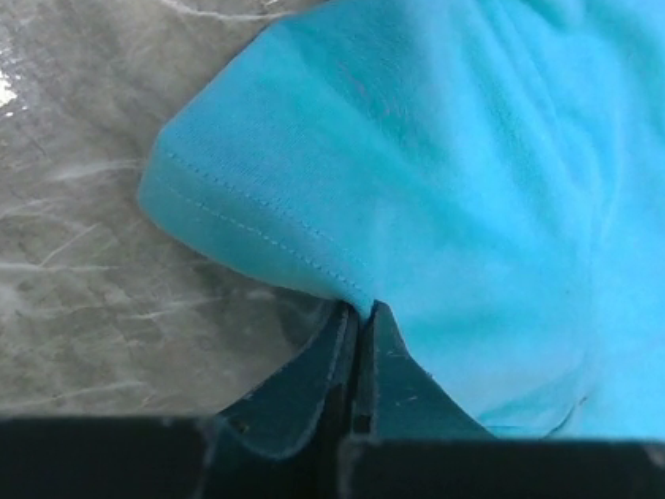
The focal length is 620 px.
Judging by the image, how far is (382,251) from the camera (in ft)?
0.564

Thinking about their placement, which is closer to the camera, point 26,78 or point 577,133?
point 26,78

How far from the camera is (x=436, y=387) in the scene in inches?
3.59

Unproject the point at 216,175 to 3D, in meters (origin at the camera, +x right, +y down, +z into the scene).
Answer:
(-0.027, -0.018, 0.150)

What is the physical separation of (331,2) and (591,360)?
166 millimetres

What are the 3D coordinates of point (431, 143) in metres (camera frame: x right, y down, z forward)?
(0.028, -0.030, 0.172)

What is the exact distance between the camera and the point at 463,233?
185mm

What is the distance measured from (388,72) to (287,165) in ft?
0.124

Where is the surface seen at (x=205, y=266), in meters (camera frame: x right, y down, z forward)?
(-0.036, 0.005, 0.181)

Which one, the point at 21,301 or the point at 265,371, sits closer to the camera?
the point at 21,301

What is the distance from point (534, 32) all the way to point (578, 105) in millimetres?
30

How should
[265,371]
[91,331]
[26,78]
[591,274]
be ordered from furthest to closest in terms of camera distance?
1. [591,274]
2. [265,371]
3. [91,331]
4. [26,78]

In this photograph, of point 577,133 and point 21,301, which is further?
point 577,133

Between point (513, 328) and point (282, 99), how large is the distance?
0.106 metres

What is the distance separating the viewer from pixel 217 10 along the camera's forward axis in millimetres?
157

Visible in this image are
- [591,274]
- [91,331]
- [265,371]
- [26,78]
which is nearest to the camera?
[26,78]

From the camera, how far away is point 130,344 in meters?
0.182

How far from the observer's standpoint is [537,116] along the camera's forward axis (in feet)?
0.613

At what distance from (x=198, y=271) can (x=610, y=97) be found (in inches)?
5.61

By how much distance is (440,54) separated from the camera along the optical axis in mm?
165

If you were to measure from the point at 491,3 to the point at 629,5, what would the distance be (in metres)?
0.050

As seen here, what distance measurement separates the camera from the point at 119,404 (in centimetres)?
18.8

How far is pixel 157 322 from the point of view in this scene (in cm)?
18.2
